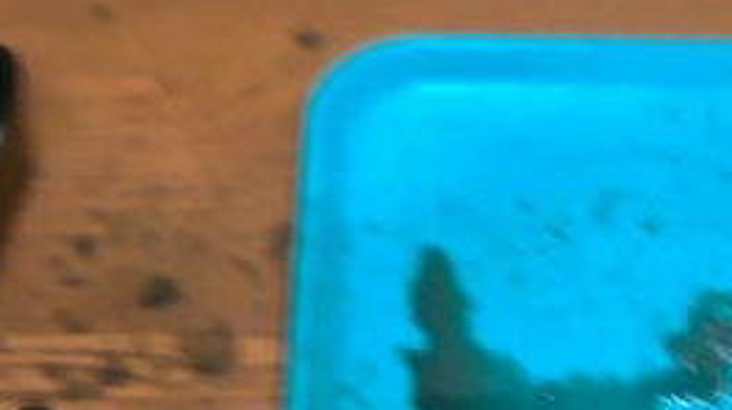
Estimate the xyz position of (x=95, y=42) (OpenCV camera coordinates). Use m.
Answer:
(-0.110, -0.068, 0.392)

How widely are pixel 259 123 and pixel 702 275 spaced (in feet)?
0.579

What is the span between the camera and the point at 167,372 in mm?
288

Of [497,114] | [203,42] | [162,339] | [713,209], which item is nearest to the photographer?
[162,339]

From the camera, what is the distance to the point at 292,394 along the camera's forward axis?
0.865 ft

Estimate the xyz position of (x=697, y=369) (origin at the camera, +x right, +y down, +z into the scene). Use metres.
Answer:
(0.104, 0.052, 0.275)

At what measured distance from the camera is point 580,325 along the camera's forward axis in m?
0.288

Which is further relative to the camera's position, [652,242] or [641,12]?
[641,12]

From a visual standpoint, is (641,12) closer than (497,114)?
No

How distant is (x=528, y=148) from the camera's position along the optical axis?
13.45 inches

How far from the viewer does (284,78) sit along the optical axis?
1.234 ft

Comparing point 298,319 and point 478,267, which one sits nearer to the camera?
point 298,319

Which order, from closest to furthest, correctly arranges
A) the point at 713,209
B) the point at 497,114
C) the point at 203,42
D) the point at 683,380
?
the point at 683,380 < the point at 713,209 < the point at 497,114 < the point at 203,42

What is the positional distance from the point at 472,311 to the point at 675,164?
0.105 meters

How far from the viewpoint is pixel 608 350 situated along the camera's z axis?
281mm

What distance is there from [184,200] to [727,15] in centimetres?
26.0

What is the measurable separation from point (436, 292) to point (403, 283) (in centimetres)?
1.1

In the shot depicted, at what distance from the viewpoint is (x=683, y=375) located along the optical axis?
275 millimetres

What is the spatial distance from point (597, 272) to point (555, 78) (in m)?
0.098

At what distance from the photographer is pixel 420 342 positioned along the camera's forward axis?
11.29 inches

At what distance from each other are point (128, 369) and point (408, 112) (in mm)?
140

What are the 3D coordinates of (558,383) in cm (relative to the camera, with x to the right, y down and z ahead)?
(5.9, 5.5, 27.5)

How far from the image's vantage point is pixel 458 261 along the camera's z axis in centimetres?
30.7
